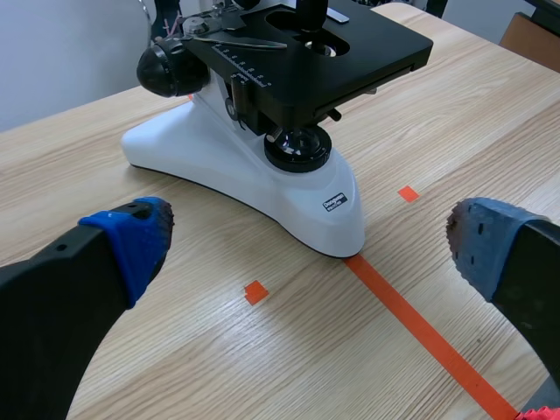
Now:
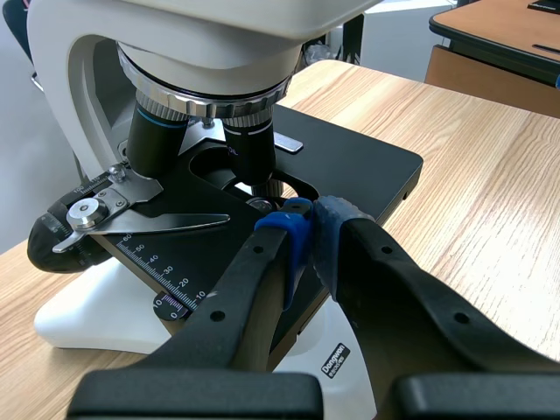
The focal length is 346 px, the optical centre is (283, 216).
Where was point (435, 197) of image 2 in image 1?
[458, 133]
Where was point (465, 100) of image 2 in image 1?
[521, 62]
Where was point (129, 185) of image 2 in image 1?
[223, 19]
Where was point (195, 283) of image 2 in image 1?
[258, 71]
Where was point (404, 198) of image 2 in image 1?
[411, 67]
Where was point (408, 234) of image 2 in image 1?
[423, 154]
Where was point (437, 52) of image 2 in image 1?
[517, 19]
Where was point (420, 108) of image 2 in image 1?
[474, 61]
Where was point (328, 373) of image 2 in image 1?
[327, 207]
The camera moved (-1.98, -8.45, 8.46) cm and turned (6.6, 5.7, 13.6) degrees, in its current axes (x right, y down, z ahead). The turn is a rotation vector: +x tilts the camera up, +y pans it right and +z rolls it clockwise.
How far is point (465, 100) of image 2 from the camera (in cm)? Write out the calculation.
Match in image 1: (521, 62)
Lens distortion: small
Corrected for the turn = (521, 62) rotated by (-6.6, -5.7, -13.6) degrees = (431, 72)
Shift in x = 431 - 465 = -34 px
Pixels from centre = 431 - 283 = 148 px
Depth = (focal length × move right - pixels from centre × move ahead) / shift = (346 × (-1.98) - 148 × 8.46) / (-34) = (-685.08 - 1252.08) / (-34) = -1937.16 / (-34) = 57.0 cm
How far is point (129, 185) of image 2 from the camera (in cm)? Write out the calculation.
Match in image 1: (223, 19)
Lens distortion: small
Corrected for the turn = (223, 19) rotated by (-6.6, -5.7, -13.6) degrees = (152, 86)
Shift in y = 86 - 185 = -99 px
Pixels from centre = 86 - 216 = -130 px
Depth = (focal length × move down - pixels from centre × move ahead) / shift = (346 × (-8.45) - (-130) × 8.46) / (-99) = (-2923.7 - (-1099.8)) / (-99) = -1823.9 / (-99) = 18.4 cm
